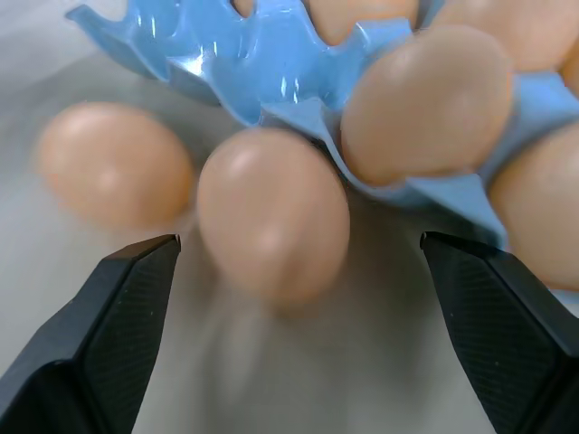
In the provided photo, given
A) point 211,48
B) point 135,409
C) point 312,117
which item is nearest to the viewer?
point 135,409

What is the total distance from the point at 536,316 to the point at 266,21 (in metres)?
0.124

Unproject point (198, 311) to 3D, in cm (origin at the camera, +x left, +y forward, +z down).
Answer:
(2.6, 10.9, 2.9)

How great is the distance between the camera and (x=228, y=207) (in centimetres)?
8.8

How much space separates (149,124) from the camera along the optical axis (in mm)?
114

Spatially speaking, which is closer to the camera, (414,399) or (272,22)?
(414,399)

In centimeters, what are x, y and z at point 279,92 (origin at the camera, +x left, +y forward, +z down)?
(0.2, 13.9, -4.8)

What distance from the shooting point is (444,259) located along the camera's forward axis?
8.4cm

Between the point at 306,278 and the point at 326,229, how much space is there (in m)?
0.013

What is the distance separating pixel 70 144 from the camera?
0.339ft

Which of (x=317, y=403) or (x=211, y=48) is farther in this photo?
(x=211, y=48)

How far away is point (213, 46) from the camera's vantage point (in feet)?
0.515

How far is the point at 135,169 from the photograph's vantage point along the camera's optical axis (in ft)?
0.347

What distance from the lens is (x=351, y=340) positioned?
98 millimetres

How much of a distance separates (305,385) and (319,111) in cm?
7.5

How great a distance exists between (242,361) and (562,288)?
0.086 metres

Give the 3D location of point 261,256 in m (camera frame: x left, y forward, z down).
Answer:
(0.005, 0.086, 0.010)

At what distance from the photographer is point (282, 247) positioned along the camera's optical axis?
0.085 m

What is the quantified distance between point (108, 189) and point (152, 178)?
1.3cm

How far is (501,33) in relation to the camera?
0.326 ft

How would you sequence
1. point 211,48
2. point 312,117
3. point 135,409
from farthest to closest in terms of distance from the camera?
point 211,48
point 312,117
point 135,409

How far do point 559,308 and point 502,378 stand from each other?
1.7cm

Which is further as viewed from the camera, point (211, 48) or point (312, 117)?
point (211, 48)
